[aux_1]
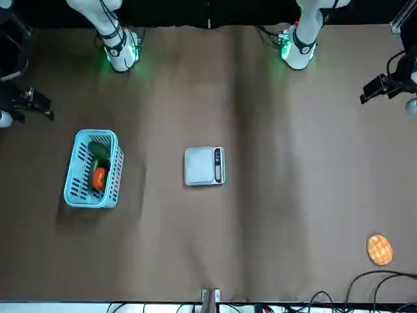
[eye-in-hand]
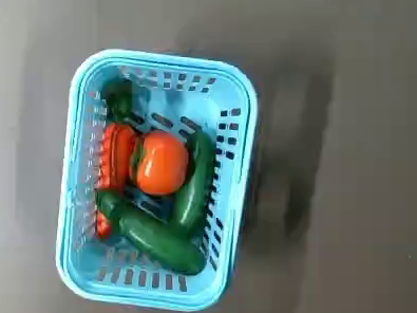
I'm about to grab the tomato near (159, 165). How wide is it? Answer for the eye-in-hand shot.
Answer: 6 centimetres
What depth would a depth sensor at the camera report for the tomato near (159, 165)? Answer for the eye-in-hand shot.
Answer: 51 centimetres
